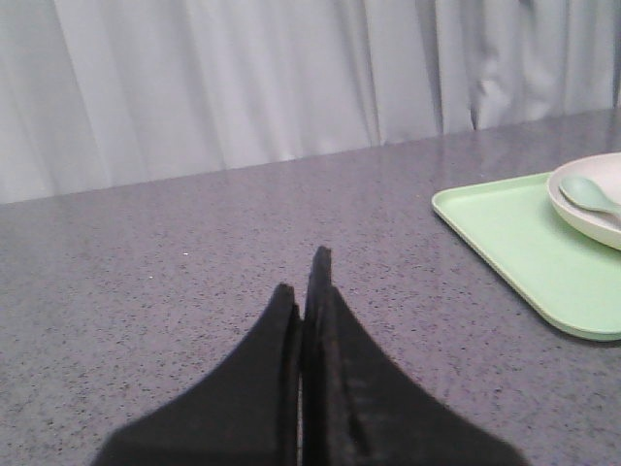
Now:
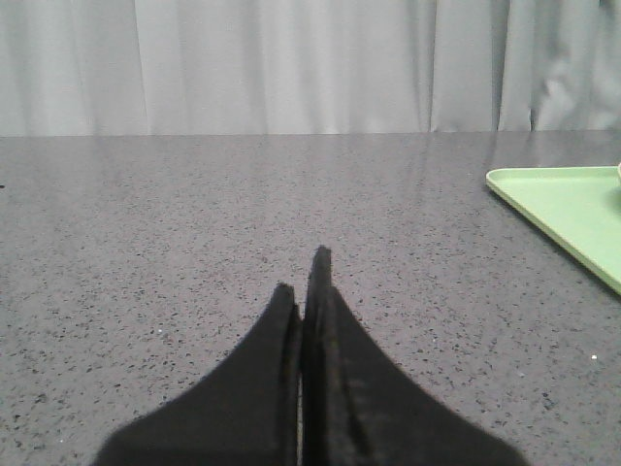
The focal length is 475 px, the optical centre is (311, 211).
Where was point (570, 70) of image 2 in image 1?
[501, 68]
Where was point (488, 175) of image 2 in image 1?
[433, 199]
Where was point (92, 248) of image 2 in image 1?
[71, 340]
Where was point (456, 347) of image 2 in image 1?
hidden
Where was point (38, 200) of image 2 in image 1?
[10, 287]
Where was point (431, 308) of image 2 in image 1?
hidden
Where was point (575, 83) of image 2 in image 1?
[508, 80]
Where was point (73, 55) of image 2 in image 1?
[19, 120]
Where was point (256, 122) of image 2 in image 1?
[212, 158]
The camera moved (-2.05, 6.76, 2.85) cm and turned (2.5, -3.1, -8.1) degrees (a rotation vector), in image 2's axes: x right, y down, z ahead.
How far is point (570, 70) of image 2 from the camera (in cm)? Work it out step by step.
Match in image 1: (501, 68)
Lens distortion: small
Without the rotation = (501, 68) rotated by (-2.5, 3.1, 8.1) degrees = (546, 117)
Shift in y = 117 - 70 = 47 px
Pixels from centre = 117 - 211 = -94 px
Depth = (focal length × move down - pixels from centre × move ahead) / shift = (475 × 6.76 - (-94) × 2.85) / 47 = (3211 - (-267.9)) / 47 = 3478.9 / 47 = 74.0 cm
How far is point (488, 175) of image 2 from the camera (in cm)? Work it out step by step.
Match in image 1: (433, 199)
Lens distortion: small
Without the rotation = (433, 199) rotated by (-2.5, 3.1, 8.1) degrees = (460, 239)
Shift in y = 239 - 175 = 64 px
Pixels from centre = 239 - 211 = 28 px
Depth = (focal length × move down - pixels from centre × move ahead) / shift = (475 × 6.76 - 28 × 2.85) / 64 = (3211 - 79.8) / 64 = 3131.2 / 64 = 48.9 cm
